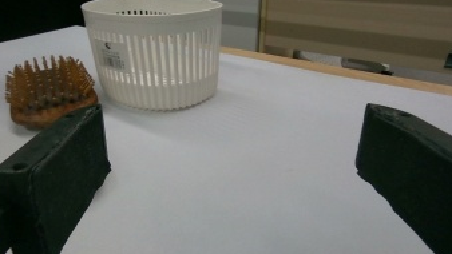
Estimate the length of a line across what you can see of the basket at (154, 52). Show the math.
Actual size ≈ 14.2 cm
Edges: (91, 49), (221, 17)
Apparent size = √((221 - 91)² + (49 - 17)²) = 134 px
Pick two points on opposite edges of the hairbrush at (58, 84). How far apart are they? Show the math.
Actual size ≈ 8.1 cm
Edges: (10, 105), (87, 72)
Apparent size = √((87 - 10)² + (105 - 72)²) = 84 px
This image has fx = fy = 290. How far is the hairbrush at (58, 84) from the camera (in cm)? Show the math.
Depth = focal length · actual size / apparent size = 290 · 8.1 / 84 = 28.0 cm
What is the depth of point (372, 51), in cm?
128.5
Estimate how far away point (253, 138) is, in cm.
26.4
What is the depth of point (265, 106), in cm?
32.0
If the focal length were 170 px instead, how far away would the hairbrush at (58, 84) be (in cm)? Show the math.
Depth = focal length · actual size / apparent size = 170 · 8.1 / 84 = 16.4 cm
